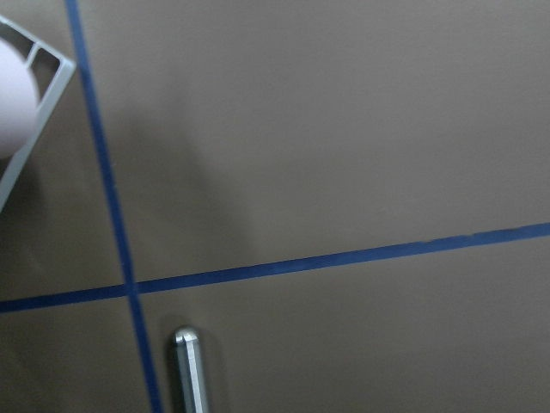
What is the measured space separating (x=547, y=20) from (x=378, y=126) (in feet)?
0.445

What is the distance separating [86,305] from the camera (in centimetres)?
31.1

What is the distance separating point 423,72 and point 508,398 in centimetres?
24.6

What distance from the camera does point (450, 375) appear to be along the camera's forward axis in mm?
296

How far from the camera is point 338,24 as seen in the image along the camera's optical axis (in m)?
0.283

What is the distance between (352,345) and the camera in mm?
299

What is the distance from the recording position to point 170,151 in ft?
0.977

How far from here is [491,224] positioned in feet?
0.939

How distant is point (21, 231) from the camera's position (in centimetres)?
31.0

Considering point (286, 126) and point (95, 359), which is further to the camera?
point (95, 359)

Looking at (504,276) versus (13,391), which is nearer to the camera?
(504,276)

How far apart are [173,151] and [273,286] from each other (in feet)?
0.412

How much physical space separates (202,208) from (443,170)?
17.8 centimetres

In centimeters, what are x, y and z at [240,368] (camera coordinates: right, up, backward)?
(-2.7, -12.2, -30.4)

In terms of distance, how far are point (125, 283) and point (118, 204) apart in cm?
6.1

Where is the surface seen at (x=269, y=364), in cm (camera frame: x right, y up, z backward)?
(-0.5, -11.8, -30.3)

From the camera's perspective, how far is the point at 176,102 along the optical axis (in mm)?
295

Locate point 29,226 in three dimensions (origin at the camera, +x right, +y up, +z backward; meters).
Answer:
(-0.191, -0.014, -0.309)

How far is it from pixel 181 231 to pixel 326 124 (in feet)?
0.440

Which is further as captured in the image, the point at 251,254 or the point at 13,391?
the point at 13,391

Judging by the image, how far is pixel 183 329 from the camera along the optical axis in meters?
0.306
